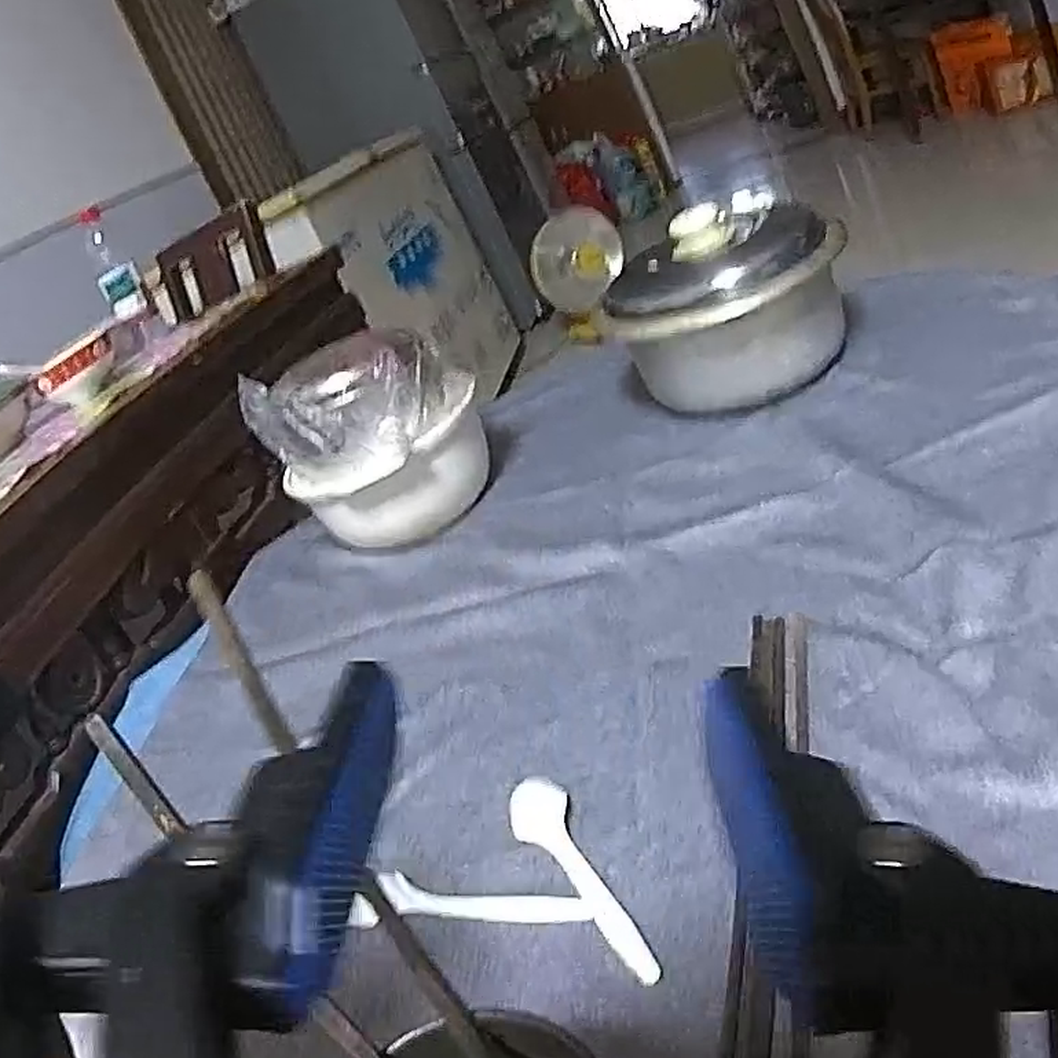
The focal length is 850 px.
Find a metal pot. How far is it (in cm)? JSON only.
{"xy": [729, 314], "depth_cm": 58.5}
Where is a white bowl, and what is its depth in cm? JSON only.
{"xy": [439, 480], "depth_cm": 66.6}
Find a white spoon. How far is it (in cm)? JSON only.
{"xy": [538, 804], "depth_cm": 38.7}
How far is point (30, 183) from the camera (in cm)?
181.8
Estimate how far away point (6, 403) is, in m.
0.881
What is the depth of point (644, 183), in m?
4.355
